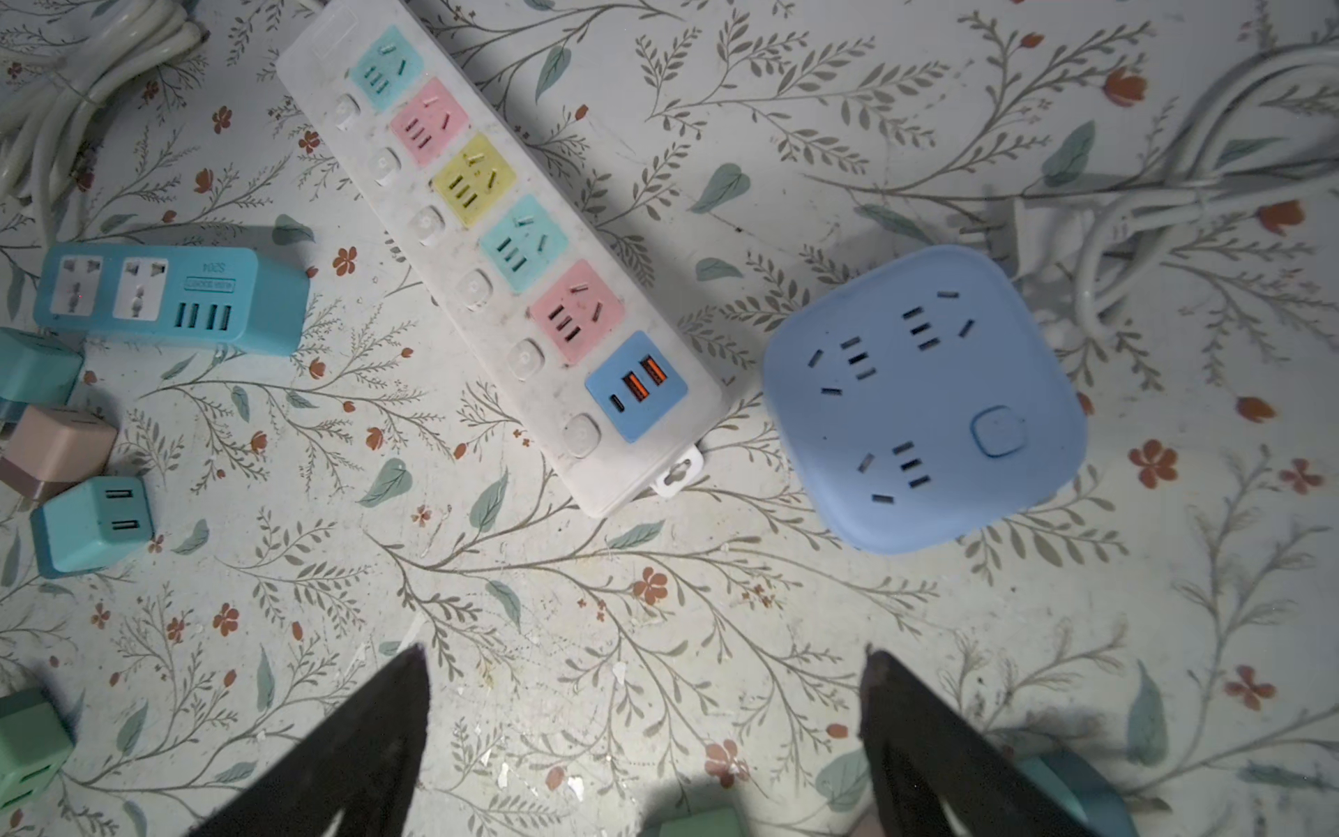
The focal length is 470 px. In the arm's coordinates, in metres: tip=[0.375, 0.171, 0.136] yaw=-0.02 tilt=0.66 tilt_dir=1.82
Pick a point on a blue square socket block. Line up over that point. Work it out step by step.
Blue square socket block: pixel (634, 385)
Spot straight below the gripper: (695, 571)
Error right in the image ≈ -0.022 m
Error up in the image ≈ 0.077 m
Image right, in the arm's axes = (cos(yaw), sin(yaw)) = (cos(-0.02), sin(-0.02)) = (1.000, -0.020)
Image up, in the arm's axes = (-sin(yaw), cos(yaw)) = (0.020, 1.000)
Move = error right × image right + error up × image up = -0.022 × (1.000, -0.020) + 0.077 × (0.020, 1.000) = (-0.020, 0.077) m
New position = tip + move = (0.375, 0.171) + (-0.020, 0.077) = (0.355, 0.248) m
Distance to move = √((-0.020)² + 0.077²) = 0.080 m
Already lined up (within 0.02 m)? 0.080 ≥ 0.02, so no
